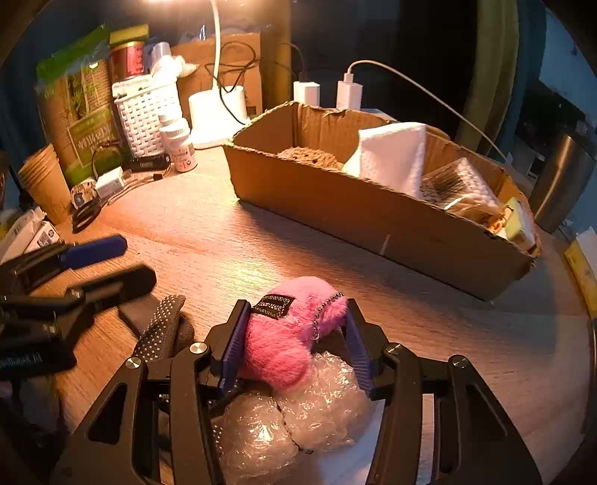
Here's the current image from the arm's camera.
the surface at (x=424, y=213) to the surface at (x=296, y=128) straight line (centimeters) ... 19.6
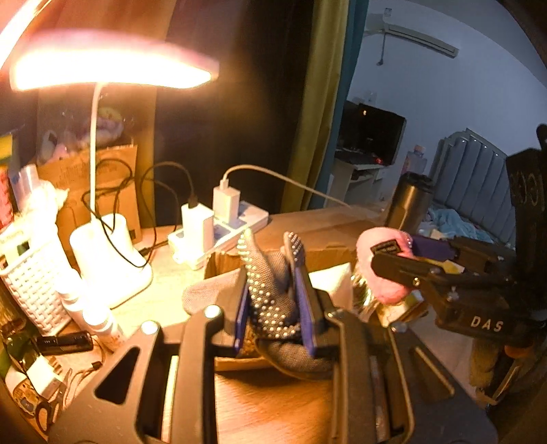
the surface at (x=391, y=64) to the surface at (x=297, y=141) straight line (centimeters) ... 166.4
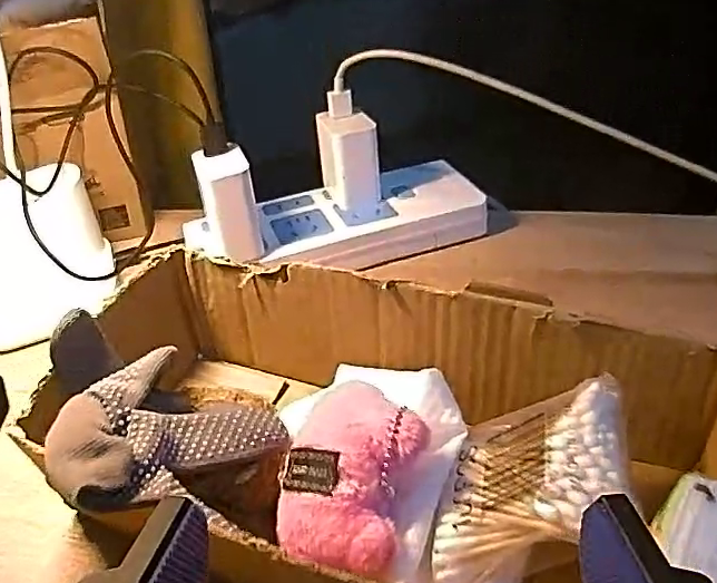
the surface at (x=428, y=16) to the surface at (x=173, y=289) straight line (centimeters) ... 57.3
